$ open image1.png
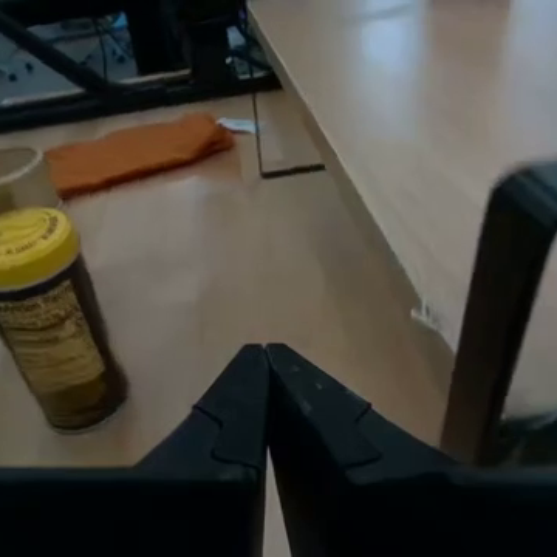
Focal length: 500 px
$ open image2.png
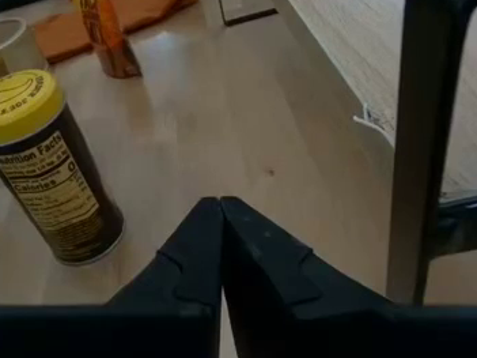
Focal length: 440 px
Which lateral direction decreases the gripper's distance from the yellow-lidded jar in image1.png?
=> Left
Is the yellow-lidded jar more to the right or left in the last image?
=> Left
